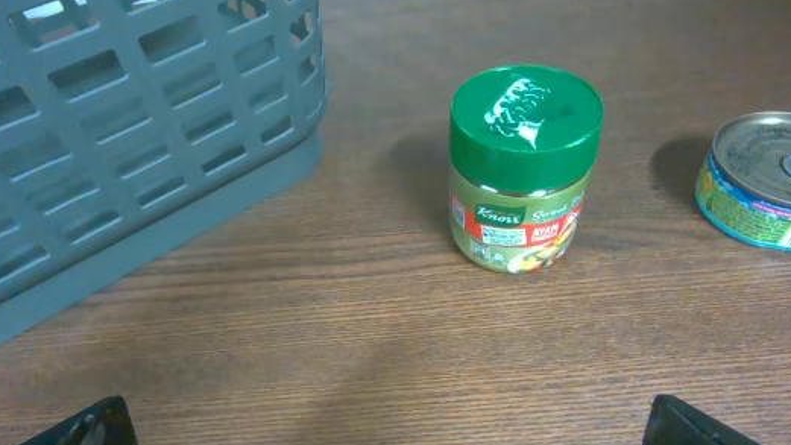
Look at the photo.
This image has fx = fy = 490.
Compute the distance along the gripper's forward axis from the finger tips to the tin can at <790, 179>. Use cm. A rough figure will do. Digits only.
17
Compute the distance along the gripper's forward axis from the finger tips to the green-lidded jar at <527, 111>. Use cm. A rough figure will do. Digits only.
15
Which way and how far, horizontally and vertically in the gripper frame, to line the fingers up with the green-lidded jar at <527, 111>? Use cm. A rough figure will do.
right by 6, up by 3
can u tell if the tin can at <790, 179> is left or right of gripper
right
